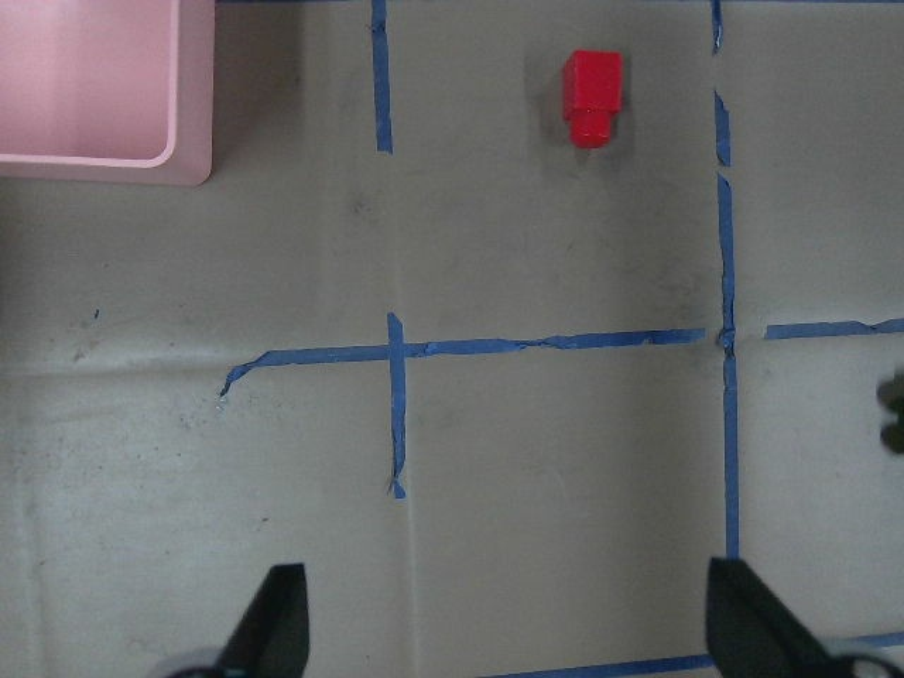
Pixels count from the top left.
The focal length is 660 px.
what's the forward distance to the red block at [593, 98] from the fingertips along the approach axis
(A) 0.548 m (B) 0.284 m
B
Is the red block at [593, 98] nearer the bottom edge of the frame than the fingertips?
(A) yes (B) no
B
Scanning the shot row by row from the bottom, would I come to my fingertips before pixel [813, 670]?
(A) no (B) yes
A
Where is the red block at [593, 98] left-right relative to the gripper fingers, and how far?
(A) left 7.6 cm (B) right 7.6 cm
B
